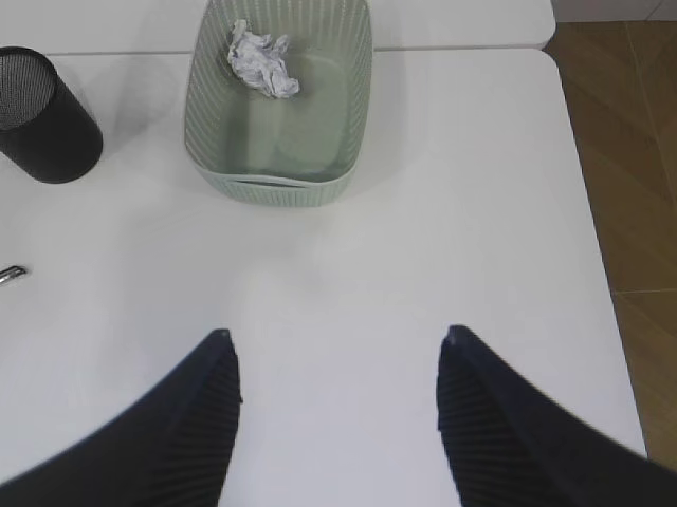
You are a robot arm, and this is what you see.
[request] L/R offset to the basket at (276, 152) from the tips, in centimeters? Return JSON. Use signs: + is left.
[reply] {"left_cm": 5.2}
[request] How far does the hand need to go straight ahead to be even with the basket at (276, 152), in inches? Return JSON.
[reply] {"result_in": 16.4}
